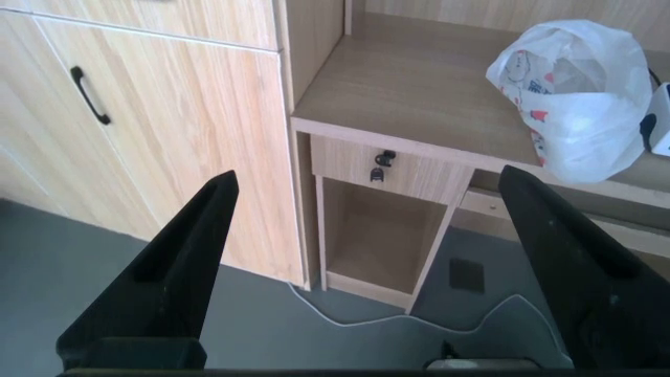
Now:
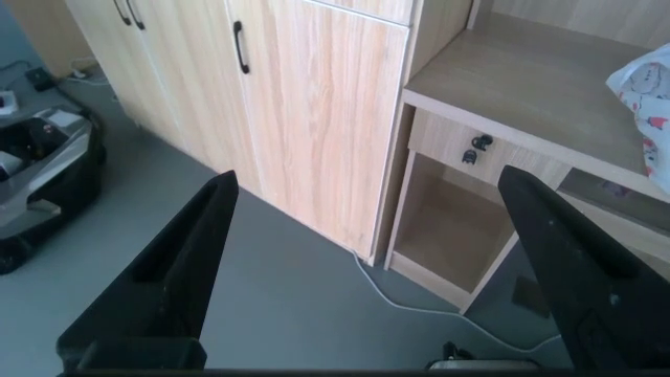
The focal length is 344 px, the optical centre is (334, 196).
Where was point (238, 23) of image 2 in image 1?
[76, 69]
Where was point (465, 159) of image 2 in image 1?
[373, 178]
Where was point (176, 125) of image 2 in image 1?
[42, 190]
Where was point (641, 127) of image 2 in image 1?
[526, 119]
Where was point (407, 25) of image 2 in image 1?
[276, 50]
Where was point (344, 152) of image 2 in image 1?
[247, 189]
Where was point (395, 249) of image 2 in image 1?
[328, 270]
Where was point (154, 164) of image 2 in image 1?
[27, 240]
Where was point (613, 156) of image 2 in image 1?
[509, 151]
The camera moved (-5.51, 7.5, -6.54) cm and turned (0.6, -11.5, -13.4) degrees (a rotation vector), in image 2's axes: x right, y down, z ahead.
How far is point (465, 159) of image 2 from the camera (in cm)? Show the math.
Same point in image 1: (373, 178)
Lens distortion: small
Corrected for the turn = (373, 178) rotated by (-0.6, 11.5, 13.4) degrees = (448, 199)
Shift in y = 199 - 159 = 40 px
Pixels from centre = 199 - 196 = 3 px
Depth = (focal length * move down - pixels from centre * move ahead) / shift = (344 * 7.5 - 3 * (-6.54)) / 40 = (2580 - (-19.62)) / 40 = 2599.62 / 40 = 65.0 cm
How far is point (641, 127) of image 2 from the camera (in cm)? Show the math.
Same point in image 1: (526, 119)
Lens distortion: small
Corrected for the turn = (526, 119) rotated by (-0.6, 11.5, 13.4) degrees = (644, 174)
Shift in y = 174 - 127 = 47 px
Pixels from centre = 174 - 196 = -22 px
Depth = (focal length * move down - pixels from centre * move ahead) / shift = (344 * 7.5 - (-22) * (-6.54)) / 47 = (2580 - 143.88) / 47 = 2436.12 / 47 = 51.8 cm
